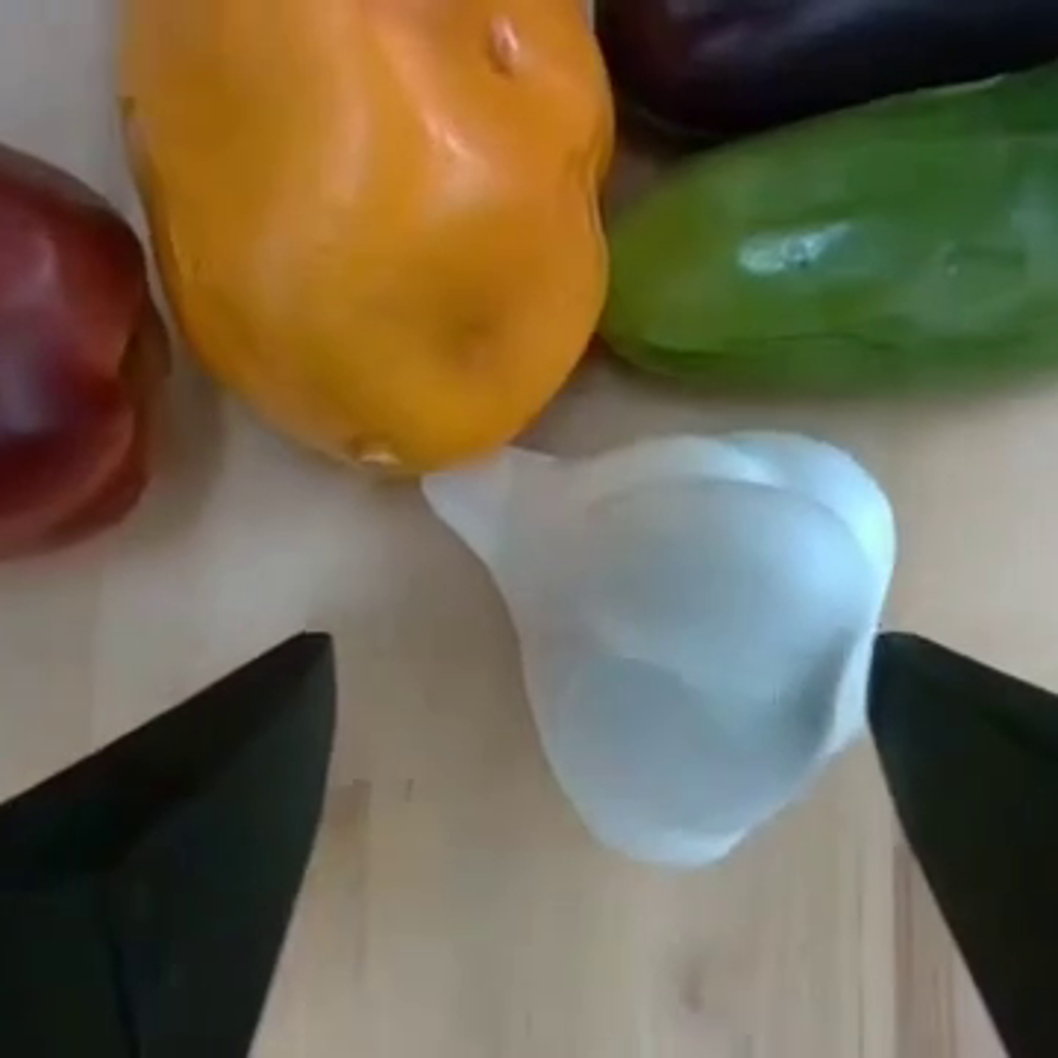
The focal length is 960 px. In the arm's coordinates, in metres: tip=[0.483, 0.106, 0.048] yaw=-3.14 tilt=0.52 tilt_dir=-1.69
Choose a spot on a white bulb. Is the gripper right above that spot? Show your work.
White bulb: pixel (689, 636)
Going straight down, the gripper lands at: (626, 683)
Error right in the picture ≈ 0.007 m
Error up in the picture ≈ 0.005 m
Picture right, in the arm's axes = (cos(yaw), sin(yaw)) = (cos(-3.14), sin(-3.14)) = (-1.000, -0.002)
Picture up, in the arm's axes = (-sin(yaw), cos(yaw)) = (0.002, -1.000)
Move = error right × picture right + error up × picture up = 0.007 × (-1.000, -0.002) + 0.005 × (0.002, -1.000) = (-0.007, -0.005) m
Target = tip + move = (0.483, 0.106) + (-0.007, -0.005) = (0.476, 0.101) m
Length of the move = √((-0.007)² + (-0.005)²) = 0.009 m
Lined up (within 0.02 m)? 0.009 < 0.02, so yes
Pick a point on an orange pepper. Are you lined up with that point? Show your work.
Orange pepper: pixel (371, 218)
Going straight down, the gripper lands at: (626, 683)
Error right in the picture ≈ -0.029 m
Error up in the picture ≈ 0.049 m
Picture right, in the arm's axes = (cos(yaw), sin(yaw)) = (cos(-3.14), sin(-3.14)) = (-1.000, -0.002)
Picture up, in the arm's axes = (-sin(yaw), cos(yaw)) = (0.002, -1.000)
Move = error right × picture right + error up × picture up = -0.029 × (-1.000, -0.002) + 0.049 × (0.002, -1.000) = (0.029, -0.049) m
Target = tip + move = (0.483, 0.106) + (0.029, -0.049) = (0.512, 0.057) m
Length of the move = √(0.029² + (-0.049)²) = 0.057 m
Lined up (within 0.02 m)? 0.057 ≥ 0.02, so no
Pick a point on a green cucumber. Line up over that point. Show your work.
Green cucumber: pixel (1012, 216)
Going straight down, the gripper lands at: (626, 683)
Error right in the picture ≈ 0.060 m
Error up in the picture ≈ 0.066 m
Picture right, in the arm's axes = (cos(yaw), sin(yaw)) = (cos(-3.14), sin(-3.14)) = (-1.000, -0.002)
Picture up, in the arm's axes = (-sin(yaw), cos(yaw)) = (0.002, -1.000)
Move = error right × picture right + error up × picture up = 0.060 × (-1.000, -0.002) + 0.066 × (0.002, -1.000) = (-0.060, -0.066) m
Target = tip + move = (0.483, 0.106) + (-0.060, -0.066) = (0.423, 0.040) m
Length of the move = √((-0.060)² + (-0.066)²) = 0.089 m
Lined up to begin with (within 0.02 m)? 0.089 ≥ 0.02, so no
